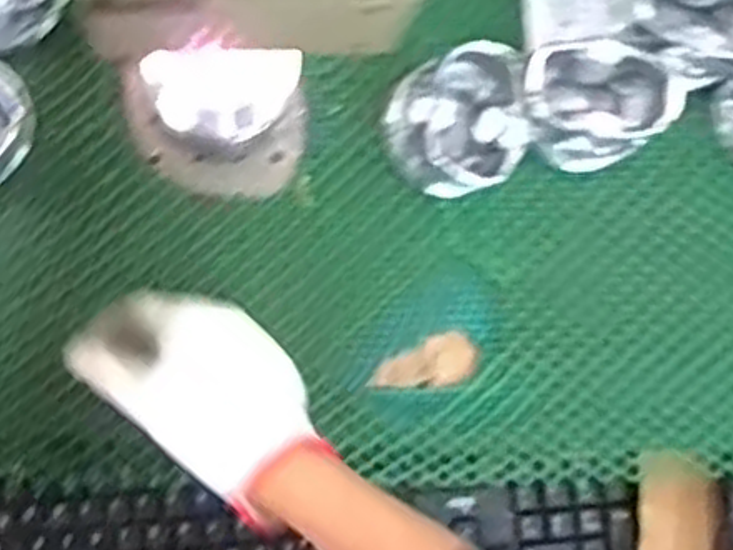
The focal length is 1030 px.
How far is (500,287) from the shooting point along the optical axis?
0.638 meters

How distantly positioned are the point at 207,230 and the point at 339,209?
8.0 centimetres

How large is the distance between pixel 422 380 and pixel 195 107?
21.0cm

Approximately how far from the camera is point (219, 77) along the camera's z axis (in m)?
0.555

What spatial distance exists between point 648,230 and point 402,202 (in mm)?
148

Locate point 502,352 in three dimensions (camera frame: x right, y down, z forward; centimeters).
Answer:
(7.5, 4.3, 64.0)

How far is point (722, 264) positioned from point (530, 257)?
11.3cm

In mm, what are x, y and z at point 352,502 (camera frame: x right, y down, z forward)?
(-9, 96, 465)

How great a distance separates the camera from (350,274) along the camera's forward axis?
62.2cm

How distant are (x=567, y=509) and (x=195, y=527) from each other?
236 millimetres

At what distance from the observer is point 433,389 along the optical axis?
63.4 centimetres

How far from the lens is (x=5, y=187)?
1.965 feet

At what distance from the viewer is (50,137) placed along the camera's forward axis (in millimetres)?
603

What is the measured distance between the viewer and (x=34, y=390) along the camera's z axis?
59.4 cm

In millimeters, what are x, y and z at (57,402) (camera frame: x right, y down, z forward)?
(-185, 77, 604)

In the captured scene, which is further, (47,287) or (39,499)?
(39,499)

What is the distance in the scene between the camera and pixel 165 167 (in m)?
0.613

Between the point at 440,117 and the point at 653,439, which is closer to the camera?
the point at 440,117

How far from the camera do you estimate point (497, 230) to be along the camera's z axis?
640mm

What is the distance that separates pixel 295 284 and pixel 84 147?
0.152 metres

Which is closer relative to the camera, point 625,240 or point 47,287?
point 47,287
